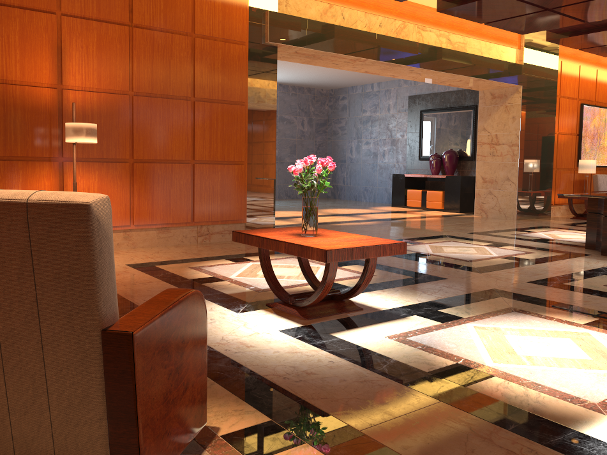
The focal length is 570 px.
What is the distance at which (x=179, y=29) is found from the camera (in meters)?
6.96

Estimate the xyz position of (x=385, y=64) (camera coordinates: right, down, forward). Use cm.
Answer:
(135, -269, 920)

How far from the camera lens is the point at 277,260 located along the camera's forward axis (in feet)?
20.5

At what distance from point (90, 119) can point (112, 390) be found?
5399mm

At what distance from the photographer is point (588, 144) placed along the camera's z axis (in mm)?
13147

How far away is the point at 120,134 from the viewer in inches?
262

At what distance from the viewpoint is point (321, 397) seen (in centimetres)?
260

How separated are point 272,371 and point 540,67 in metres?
10.9

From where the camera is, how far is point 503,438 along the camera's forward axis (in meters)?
2.24

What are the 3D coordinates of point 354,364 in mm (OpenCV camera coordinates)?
(273, 728, 3047)

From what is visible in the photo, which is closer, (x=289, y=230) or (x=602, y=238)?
(x=289, y=230)

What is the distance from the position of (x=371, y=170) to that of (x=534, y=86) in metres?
5.80

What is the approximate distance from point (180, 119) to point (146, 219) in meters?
1.33

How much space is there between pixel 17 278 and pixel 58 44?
534 centimetres

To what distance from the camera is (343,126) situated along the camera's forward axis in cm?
1742

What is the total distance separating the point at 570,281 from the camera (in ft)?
17.6

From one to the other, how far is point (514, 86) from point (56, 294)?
1143 cm

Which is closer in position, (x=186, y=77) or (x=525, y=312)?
(x=525, y=312)

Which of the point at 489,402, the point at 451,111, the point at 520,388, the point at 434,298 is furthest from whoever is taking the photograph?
the point at 451,111

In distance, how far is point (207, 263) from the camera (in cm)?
601

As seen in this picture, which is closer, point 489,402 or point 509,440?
point 509,440

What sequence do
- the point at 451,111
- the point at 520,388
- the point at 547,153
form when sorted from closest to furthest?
the point at 520,388 → the point at 547,153 → the point at 451,111

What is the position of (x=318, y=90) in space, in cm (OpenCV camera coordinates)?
(48, -431, 1770)
